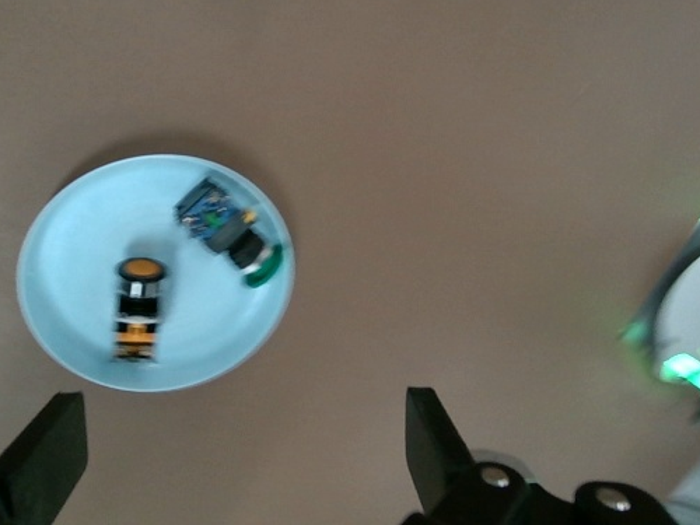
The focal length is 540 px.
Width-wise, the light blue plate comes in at 19 cm.
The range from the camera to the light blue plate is 37 cm.
